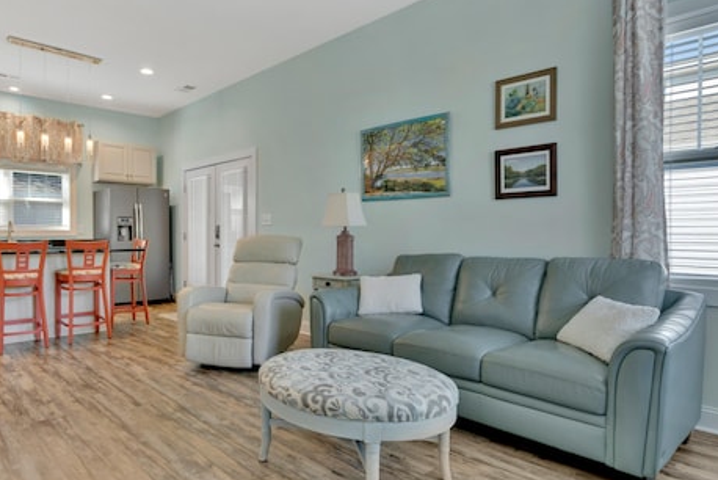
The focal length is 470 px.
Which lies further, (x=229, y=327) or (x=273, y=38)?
(x=273, y=38)

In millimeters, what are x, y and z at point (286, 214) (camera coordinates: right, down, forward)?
(-812, -277, 5046)

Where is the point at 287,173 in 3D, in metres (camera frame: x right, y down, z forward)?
(-0.79, -0.72, 5.03)

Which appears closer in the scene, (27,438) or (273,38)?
(27,438)

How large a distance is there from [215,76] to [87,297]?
2.95 metres

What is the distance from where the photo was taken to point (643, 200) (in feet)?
9.02

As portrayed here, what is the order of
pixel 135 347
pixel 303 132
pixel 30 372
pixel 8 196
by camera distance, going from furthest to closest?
pixel 8 196 → pixel 303 132 → pixel 135 347 → pixel 30 372

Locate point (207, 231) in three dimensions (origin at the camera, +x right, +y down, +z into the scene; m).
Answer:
(-2.07, -0.11, 6.19)

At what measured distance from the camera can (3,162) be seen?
5.85 meters

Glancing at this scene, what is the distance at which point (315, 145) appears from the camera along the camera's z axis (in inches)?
187

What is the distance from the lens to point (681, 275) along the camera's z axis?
112 inches

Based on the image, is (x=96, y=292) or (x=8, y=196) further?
(x=8, y=196)

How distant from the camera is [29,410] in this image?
2593mm

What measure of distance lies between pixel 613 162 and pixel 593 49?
0.72m

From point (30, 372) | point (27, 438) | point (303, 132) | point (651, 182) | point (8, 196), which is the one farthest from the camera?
point (8, 196)

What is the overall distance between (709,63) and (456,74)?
58.9 inches

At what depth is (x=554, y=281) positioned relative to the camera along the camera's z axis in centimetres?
288

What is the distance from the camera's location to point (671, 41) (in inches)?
113

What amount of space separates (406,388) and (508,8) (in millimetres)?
2804

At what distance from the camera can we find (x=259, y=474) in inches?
79.3

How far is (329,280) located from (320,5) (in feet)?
7.48

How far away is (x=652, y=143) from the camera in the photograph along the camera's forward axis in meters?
2.74

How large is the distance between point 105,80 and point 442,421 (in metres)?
5.68
